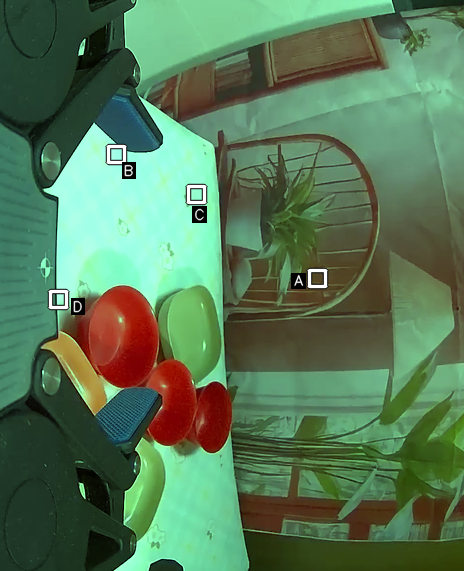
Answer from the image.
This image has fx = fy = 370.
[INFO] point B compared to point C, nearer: Point B.
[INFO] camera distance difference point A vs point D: 347 mm.
